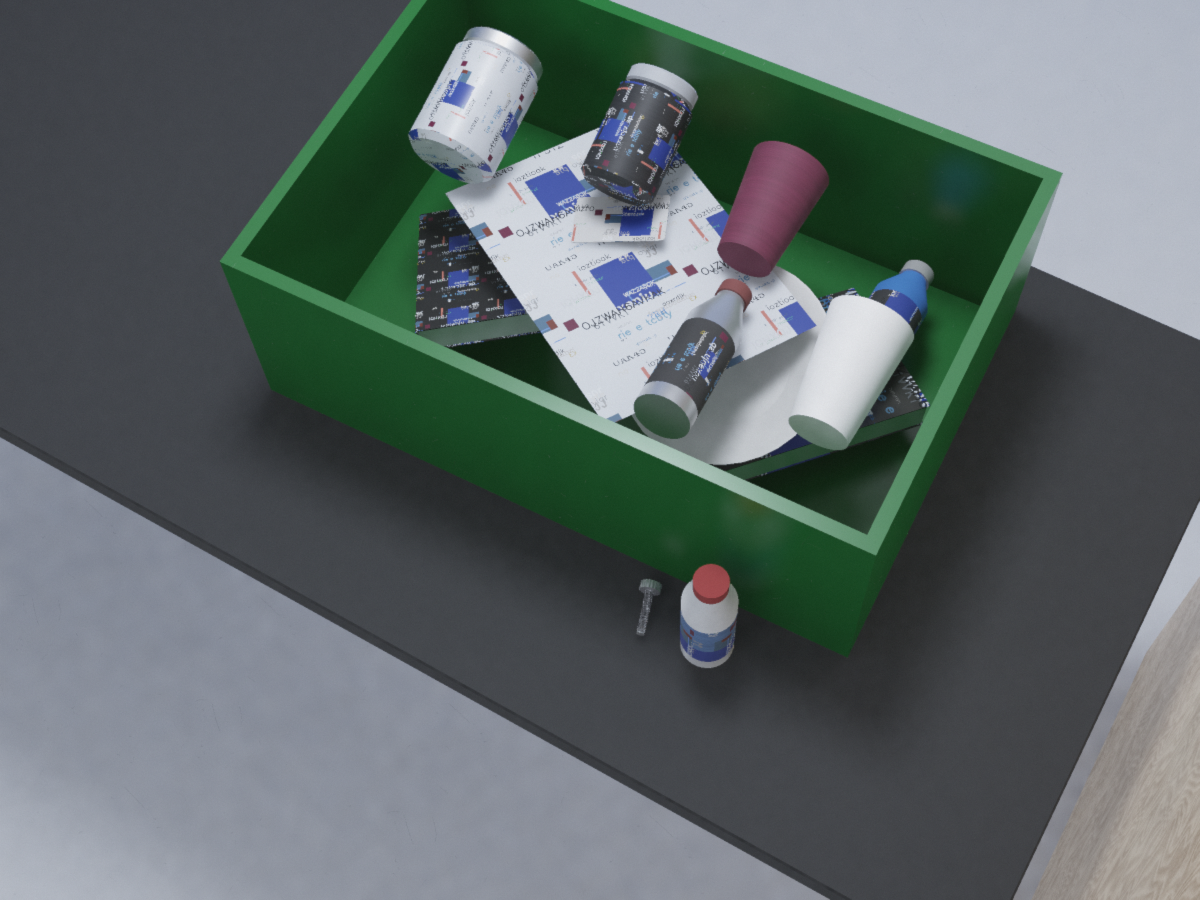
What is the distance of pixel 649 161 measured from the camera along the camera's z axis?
4.948 feet

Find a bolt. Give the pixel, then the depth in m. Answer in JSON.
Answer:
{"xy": [649, 592], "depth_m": 1.535}

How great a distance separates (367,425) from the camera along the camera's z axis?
1.612 m

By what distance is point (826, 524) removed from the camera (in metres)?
1.334

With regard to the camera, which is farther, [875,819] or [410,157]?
[410,157]

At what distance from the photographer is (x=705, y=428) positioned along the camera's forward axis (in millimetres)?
1526

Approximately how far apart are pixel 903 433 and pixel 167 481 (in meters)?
0.687

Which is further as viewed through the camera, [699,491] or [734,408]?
[734,408]

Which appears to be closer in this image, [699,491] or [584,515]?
[699,491]

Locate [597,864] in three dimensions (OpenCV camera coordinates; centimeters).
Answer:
(-0.3, 51.2, 213.8)

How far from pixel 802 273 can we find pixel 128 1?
0.802 m

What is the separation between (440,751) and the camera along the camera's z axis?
2210mm

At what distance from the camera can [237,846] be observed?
2161 mm

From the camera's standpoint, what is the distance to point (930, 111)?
2.657 m

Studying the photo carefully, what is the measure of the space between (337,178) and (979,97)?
55.16 inches

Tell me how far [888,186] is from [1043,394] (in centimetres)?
24.7

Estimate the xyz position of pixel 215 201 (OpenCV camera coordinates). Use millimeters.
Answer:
(-391, -253, 1761)

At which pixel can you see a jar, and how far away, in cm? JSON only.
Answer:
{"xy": [476, 105], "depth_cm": 153.2}

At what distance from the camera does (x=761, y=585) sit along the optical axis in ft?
4.841
